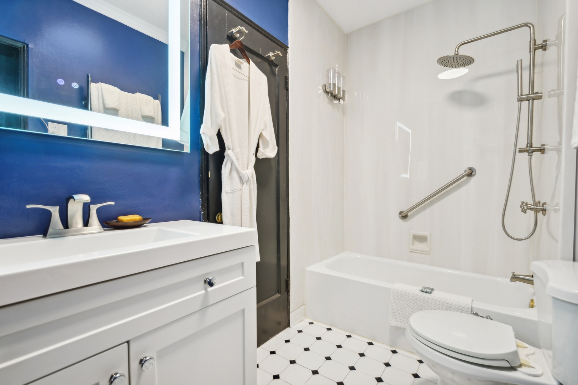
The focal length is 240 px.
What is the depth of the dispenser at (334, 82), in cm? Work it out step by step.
Opposite edges: (337, 66), (338, 101)
Physical size ≈ 34.0 cm
Size in the image = √((338 − 337)² + (101 − 66)²) = 35 px
Distance = focal length × physical size / size in the image = 240 × 34.0 / 35 = 233.1 cm
